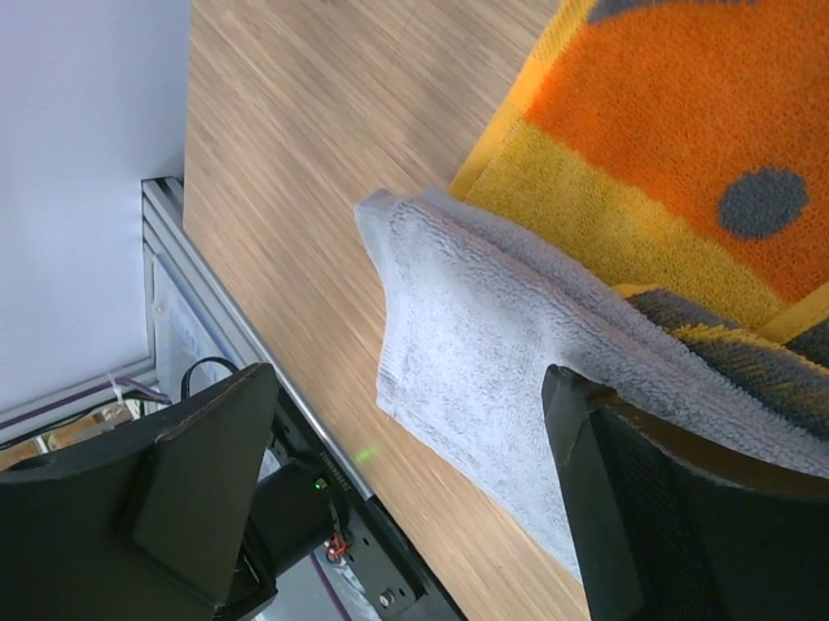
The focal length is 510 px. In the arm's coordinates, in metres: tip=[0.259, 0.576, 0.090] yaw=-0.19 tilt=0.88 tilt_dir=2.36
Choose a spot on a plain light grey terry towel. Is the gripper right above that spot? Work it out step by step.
Plain light grey terry towel: at (487, 307)
Spot straight below the gripper: (487, 330)
Error right in the picture ≈ 0.002 m
Error up in the picture ≈ 0.011 m
Picture right, in the arm's axes = (cos(yaw), sin(yaw)) = (cos(-0.19), sin(-0.19)) = (0.982, -0.189)
Picture up, in the arm's axes = (-sin(yaw), cos(yaw)) = (0.189, 0.982)
Move = error right × picture right + error up × picture up = 0.002 × (0.982, -0.189) + 0.011 × (0.189, 0.982) = (0.004, 0.010) m
Target = tip + move = (0.259, 0.576) + (0.004, 0.010) = (0.263, 0.586) m
Distance to move = √(0.004² + 0.010²) = 0.011 m
Lined up (within 0.02 m)? 0.011 < 0.02, so yes
